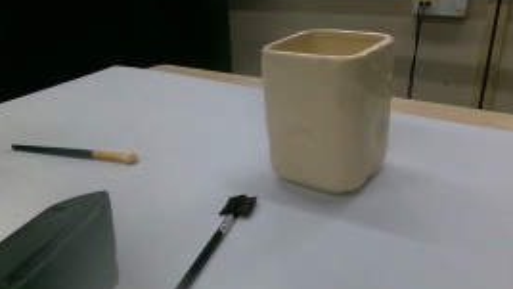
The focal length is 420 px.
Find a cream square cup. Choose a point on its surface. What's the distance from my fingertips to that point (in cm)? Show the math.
Where the fingertips would meet: at (311, 201), depth ≈ 11.2 cm
Cream square cup: at (328, 108), depth ≈ 28.8 cm
Ahead = object depth - fingertip depth = 28.8 - 11.2 = 17.6 cm
Right of the fingertips ≈ 2.6 cm
Down from the fingertips ≈ -5.4 cm
Total distance = √(ahead² + right² + down²) = √(17.6² + 2.6² + (-5.4)²) = 18.6 cm
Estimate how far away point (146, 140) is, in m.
0.445
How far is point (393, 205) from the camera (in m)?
0.314
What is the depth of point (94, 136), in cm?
46.4
